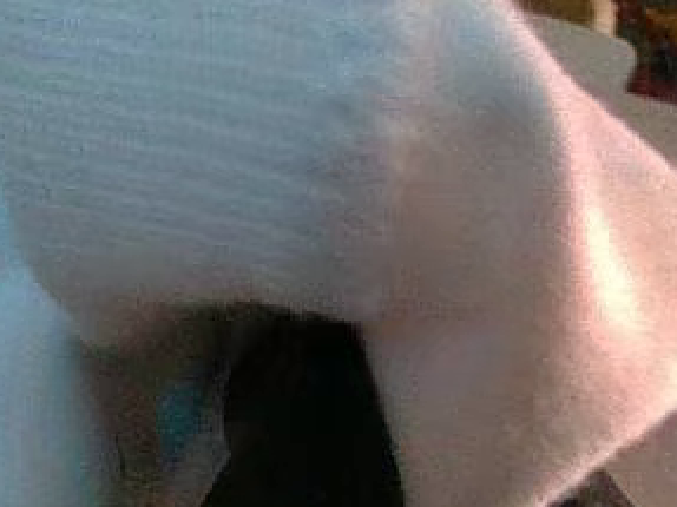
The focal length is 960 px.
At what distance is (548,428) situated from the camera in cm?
6.1

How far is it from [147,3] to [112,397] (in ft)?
0.121

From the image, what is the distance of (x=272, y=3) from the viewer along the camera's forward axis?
2.25 inches

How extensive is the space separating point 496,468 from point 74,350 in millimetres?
38

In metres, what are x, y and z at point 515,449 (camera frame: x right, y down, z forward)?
(0.011, 0.012, 0.061)

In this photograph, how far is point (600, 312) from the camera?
0.062 m

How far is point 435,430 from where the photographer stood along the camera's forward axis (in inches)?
2.42

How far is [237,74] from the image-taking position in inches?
2.24

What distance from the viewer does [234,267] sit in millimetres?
60

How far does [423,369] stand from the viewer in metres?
0.061

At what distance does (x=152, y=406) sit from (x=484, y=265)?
0.037m

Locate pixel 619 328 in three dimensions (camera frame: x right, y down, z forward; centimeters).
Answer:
(1.8, 0.5, 6.3)

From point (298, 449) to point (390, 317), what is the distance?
0.011 m

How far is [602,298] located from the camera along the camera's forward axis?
6.2cm

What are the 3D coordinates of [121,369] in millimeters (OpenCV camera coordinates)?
(-19, 10, 81)

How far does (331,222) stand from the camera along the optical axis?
5.7cm

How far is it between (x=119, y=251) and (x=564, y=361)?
0.096 feet
